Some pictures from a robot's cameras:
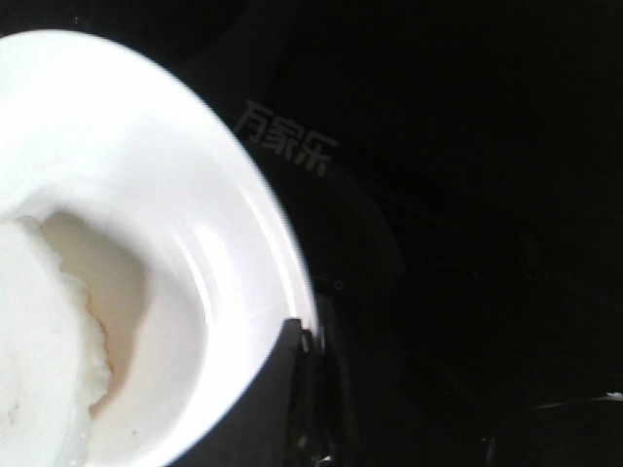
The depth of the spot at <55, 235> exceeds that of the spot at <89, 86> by 3 cm.
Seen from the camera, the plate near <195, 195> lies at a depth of 16 cm.
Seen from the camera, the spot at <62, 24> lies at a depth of 24 cm.
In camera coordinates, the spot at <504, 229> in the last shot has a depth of 17 cm.
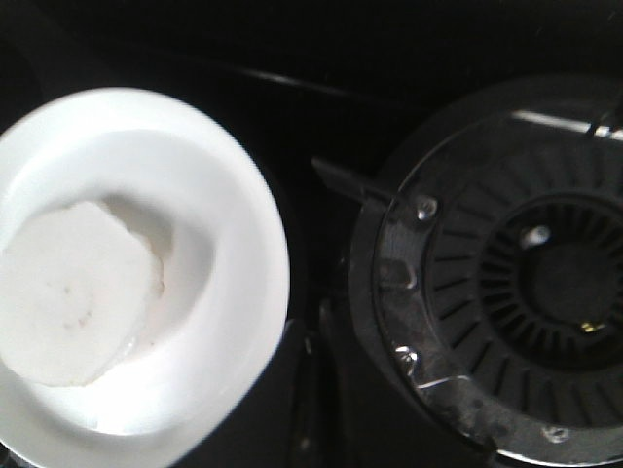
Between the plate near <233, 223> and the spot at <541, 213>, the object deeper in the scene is the plate near <233, 223>.
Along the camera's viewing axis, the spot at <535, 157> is 19 cm out.
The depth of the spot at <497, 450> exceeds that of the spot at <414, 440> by 12 cm.
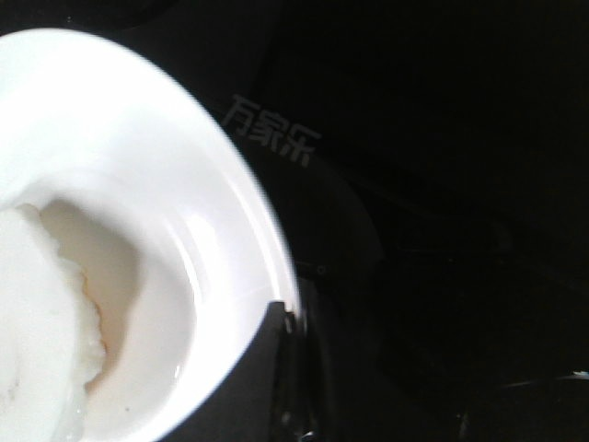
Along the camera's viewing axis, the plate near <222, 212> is 14 cm out.
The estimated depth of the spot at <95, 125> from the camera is 16 cm.
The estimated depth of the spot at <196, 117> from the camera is 14 cm.
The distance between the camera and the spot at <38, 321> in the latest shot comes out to 16 cm.
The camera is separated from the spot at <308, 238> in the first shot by 20 cm.
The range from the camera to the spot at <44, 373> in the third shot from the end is 18 cm.
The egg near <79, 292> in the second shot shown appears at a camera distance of 23 cm.
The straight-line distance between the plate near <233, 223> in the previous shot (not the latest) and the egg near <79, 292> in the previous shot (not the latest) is 8 cm.
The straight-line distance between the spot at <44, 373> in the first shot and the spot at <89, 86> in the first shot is 10 cm.
